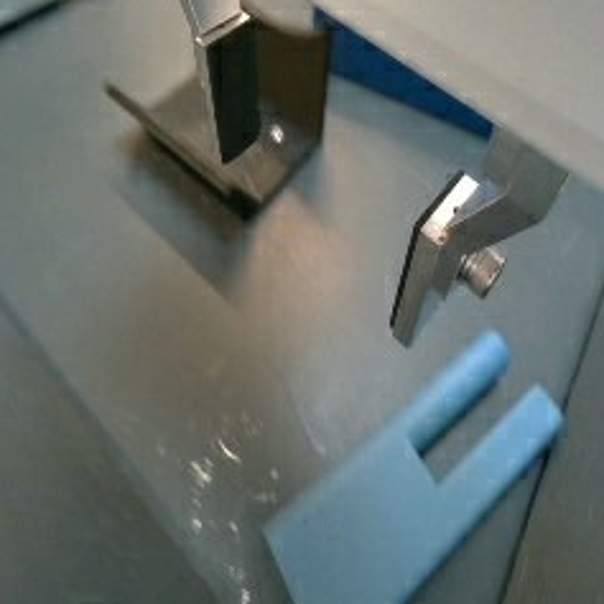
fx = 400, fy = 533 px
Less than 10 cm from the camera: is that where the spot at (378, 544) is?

no

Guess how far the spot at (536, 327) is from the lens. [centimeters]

25.1 cm

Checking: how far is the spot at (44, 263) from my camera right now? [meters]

0.251 m

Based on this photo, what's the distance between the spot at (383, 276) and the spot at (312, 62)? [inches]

4.9 in

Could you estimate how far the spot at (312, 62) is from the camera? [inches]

10.9 in

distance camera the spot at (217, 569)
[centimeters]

18.2 cm

